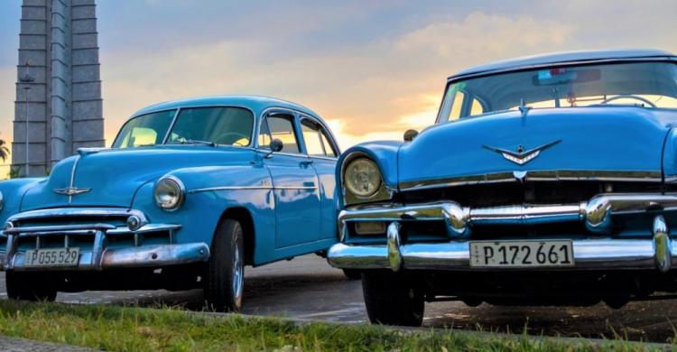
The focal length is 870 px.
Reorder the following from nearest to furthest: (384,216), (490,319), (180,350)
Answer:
(180,350) < (384,216) < (490,319)

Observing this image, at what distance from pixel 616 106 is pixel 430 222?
1.16 m

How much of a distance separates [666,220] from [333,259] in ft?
5.46

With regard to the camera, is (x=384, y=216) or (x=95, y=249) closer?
(x=384, y=216)

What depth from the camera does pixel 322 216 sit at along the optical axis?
25.8ft

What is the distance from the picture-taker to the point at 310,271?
33.6 ft

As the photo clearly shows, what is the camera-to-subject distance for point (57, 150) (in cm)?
6894

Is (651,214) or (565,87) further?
(565,87)

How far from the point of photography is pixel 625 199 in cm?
387

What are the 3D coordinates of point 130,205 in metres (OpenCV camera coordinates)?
(-1.41, 0.20, 5.90)

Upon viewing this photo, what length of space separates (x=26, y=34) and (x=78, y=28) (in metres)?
5.38

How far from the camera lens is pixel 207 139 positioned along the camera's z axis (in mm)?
7238

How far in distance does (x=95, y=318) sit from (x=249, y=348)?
149 cm

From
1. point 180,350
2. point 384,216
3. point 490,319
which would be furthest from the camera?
point 490,319

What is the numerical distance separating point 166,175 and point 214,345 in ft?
8.02

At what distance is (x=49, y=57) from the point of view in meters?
78.6

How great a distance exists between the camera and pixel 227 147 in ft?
23.1

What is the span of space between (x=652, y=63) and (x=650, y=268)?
220 centimetres

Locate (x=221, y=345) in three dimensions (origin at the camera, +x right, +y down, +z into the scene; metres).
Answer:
(-0.50, 0.72, 3.72)

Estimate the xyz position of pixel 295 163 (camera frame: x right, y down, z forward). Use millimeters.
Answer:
(-376, -107, 7648)

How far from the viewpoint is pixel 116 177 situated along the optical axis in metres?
6.15

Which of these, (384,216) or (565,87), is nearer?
(384,216)

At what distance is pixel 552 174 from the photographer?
4031 mm
